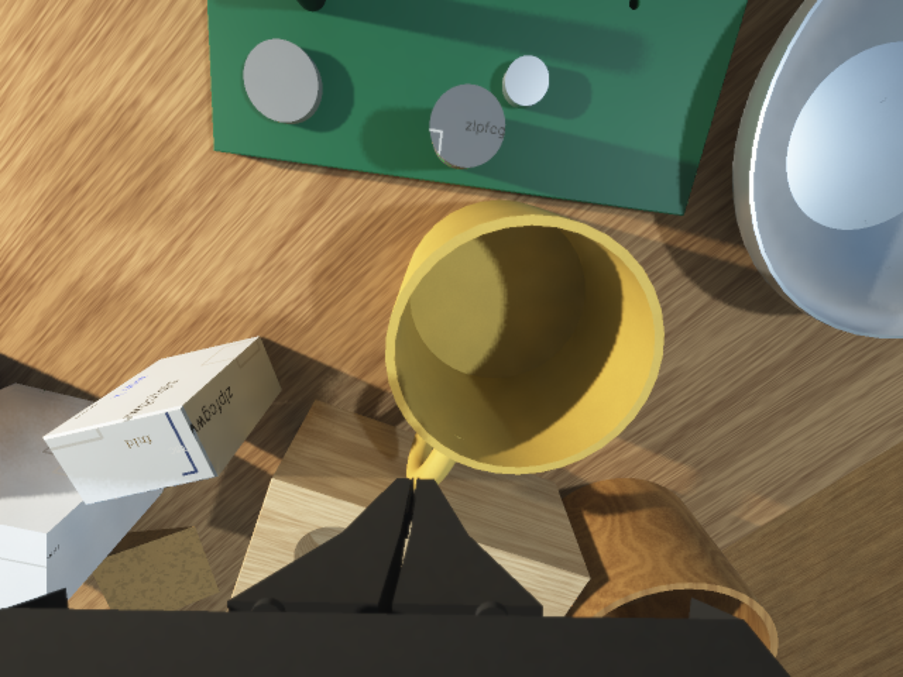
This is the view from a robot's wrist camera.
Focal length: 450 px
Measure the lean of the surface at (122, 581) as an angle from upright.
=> 66°
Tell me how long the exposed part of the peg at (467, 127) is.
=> 5 cm
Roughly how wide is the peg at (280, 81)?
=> 3 cm
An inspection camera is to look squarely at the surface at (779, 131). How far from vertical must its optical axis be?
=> 21°
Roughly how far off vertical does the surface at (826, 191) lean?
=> 90°
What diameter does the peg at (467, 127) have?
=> 2 cm
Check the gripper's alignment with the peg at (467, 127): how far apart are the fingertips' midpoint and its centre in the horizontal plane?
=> 11 cm
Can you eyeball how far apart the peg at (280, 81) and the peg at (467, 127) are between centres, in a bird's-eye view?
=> 7 cm
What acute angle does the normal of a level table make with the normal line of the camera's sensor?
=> 20°
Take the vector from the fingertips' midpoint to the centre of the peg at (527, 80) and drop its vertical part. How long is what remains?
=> 13 cm
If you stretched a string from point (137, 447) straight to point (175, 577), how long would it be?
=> 16 cm
